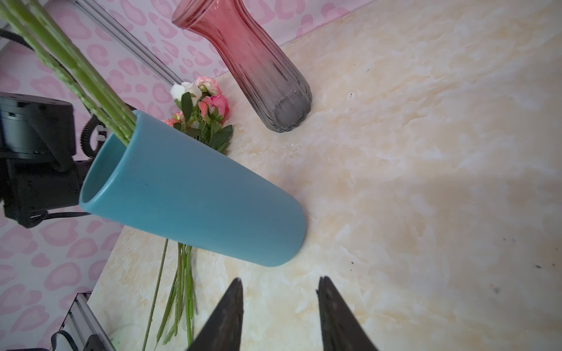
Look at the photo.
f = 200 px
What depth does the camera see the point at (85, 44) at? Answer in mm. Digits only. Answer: 592
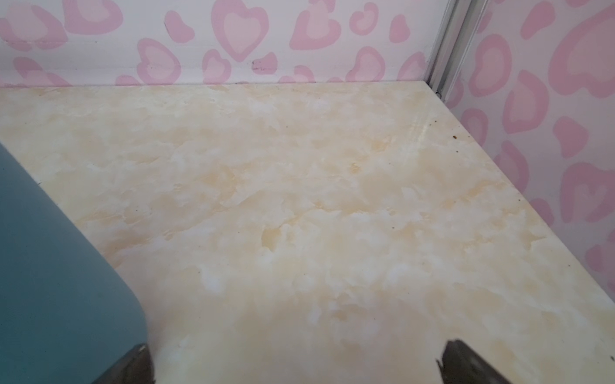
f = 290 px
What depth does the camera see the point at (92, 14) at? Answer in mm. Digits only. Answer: 346
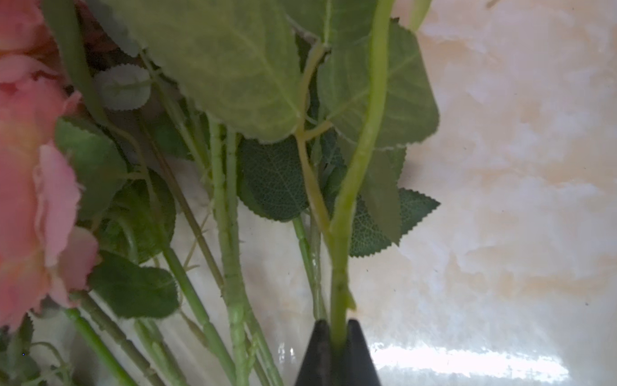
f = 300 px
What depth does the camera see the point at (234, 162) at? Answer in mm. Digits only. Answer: 116
